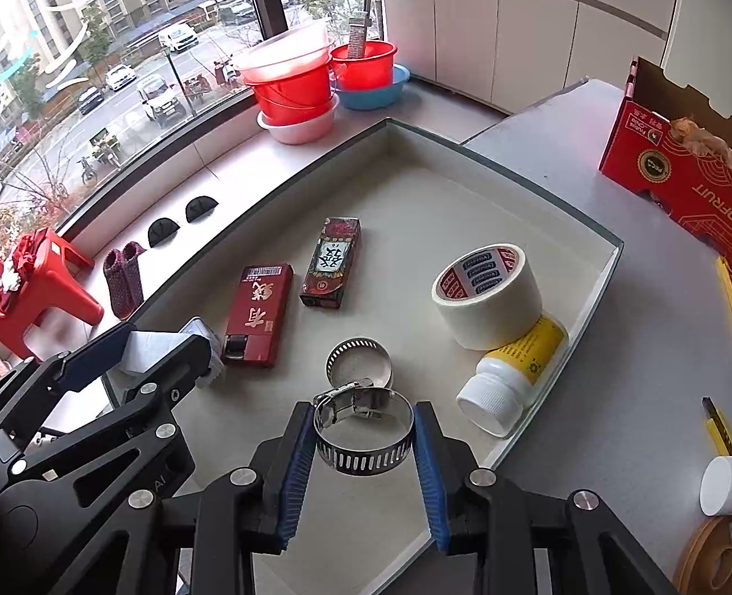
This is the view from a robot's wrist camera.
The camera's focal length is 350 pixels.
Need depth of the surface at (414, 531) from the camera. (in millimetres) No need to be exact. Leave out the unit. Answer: 142
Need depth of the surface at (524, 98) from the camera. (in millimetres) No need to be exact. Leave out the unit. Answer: 1039
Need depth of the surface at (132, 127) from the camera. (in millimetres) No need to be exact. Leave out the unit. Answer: 1074
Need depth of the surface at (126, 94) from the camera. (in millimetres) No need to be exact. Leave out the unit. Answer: 1009
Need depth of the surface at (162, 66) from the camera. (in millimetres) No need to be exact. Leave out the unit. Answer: 1047
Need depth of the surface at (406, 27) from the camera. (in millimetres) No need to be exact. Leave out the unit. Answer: 1178
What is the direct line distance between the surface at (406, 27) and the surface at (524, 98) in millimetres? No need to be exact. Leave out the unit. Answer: 618
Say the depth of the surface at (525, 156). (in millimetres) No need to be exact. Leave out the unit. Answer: 280
